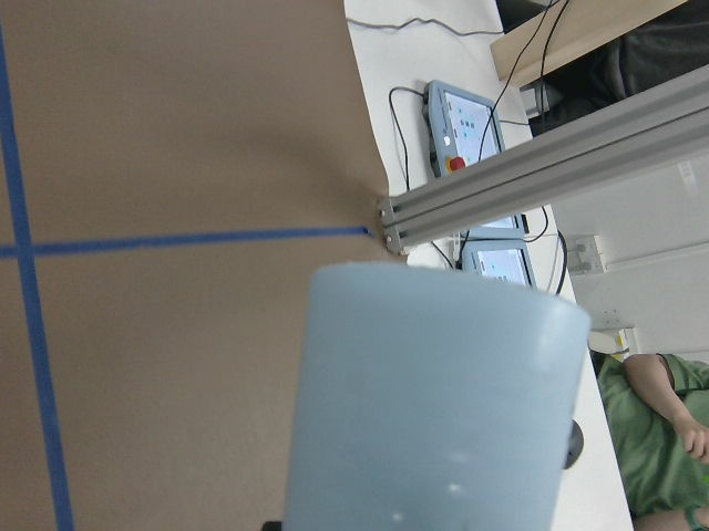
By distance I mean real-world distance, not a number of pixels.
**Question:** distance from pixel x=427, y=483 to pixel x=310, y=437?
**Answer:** approximately 3.0 cm

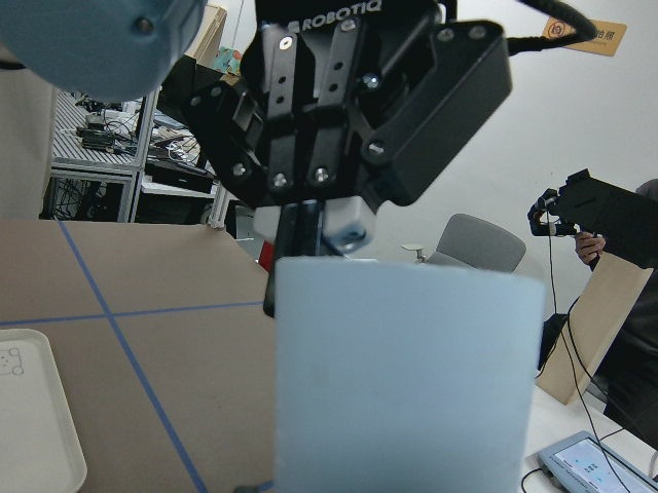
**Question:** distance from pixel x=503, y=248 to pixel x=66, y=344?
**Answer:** approximately 220.8 cm

